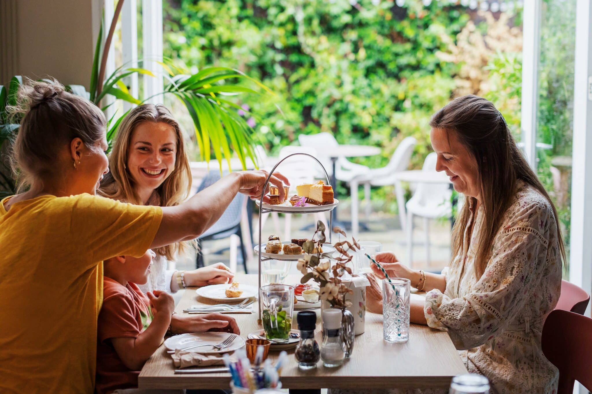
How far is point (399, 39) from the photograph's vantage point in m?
7.51

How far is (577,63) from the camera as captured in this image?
9.70 ft

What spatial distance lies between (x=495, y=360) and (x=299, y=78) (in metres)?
6.26

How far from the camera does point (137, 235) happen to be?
1.38 metres

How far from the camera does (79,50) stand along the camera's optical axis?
9.05 feet

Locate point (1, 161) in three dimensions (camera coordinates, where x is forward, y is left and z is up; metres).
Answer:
(2.57, 1.34, 0.16)

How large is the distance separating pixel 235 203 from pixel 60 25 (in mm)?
1925

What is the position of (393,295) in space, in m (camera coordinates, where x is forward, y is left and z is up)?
(1.54, -0.27, -0.27)

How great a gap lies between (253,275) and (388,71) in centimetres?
579

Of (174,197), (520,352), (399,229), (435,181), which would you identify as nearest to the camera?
(520,352)

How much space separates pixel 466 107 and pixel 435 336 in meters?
0.73

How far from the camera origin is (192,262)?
17.8ft

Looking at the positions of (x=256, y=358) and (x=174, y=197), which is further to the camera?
(x=174, y=197)

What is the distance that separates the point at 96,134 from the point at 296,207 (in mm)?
608

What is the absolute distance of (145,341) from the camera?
4.75ft

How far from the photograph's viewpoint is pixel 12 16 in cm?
272

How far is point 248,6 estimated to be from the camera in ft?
24.1

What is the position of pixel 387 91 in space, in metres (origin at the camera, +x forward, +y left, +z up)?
(7.44, -1.20, 1.39)

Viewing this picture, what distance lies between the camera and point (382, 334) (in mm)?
1604

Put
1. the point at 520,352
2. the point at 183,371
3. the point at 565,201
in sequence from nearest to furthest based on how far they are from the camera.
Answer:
the point at 183,371, the point at 520,352, the point at 565,201

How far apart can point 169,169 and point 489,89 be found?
555 cm

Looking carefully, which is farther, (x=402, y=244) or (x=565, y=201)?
(x=402, y=244)

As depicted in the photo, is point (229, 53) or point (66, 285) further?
point (229, 53)
